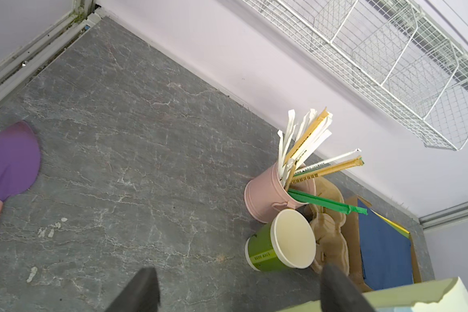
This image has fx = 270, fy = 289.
the green paper cup located at x=282, y=246 length: 0.12 metres
the green paper cup located at x=282, y=246 depth estimate: 0.43 metres
the purple trowel located at x=5, y=168–the green paper cup located at x=282, y=246 distance: 0.42 metres
measured depth of the purple trowel located at x=5, y=168: 0.38 metres
